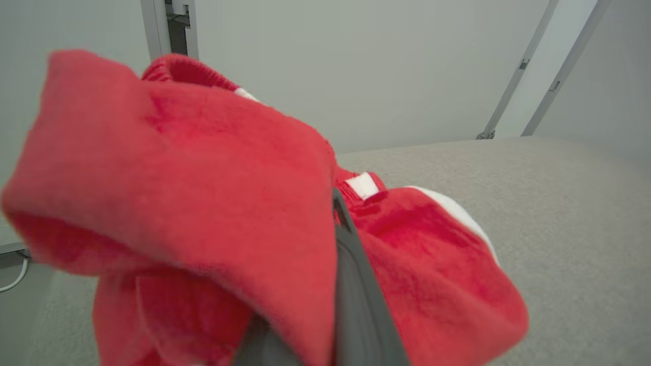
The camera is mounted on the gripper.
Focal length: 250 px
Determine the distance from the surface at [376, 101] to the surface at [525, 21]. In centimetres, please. 57.0 cm.
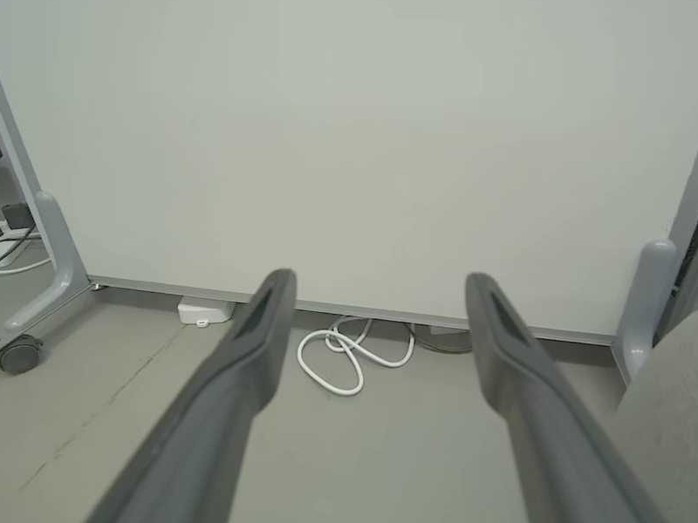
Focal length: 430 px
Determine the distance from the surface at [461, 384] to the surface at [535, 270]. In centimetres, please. 20.9 cm.
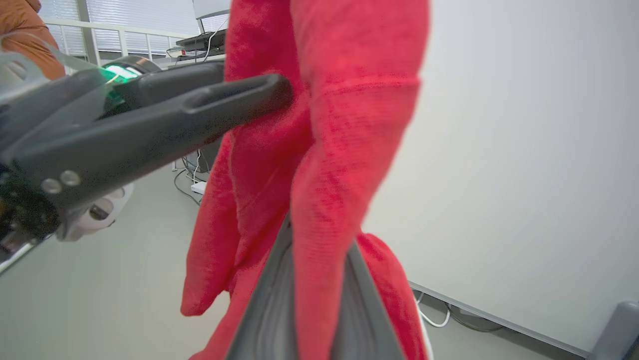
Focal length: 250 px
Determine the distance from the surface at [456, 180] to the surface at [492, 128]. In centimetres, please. 14.1 cm.
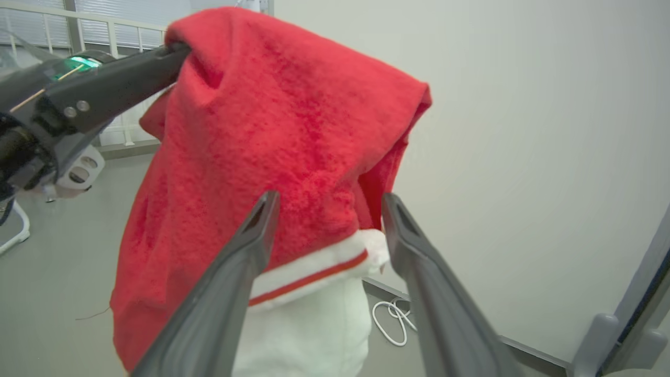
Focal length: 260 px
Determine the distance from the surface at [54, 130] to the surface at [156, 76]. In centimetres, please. 5.2 cm.
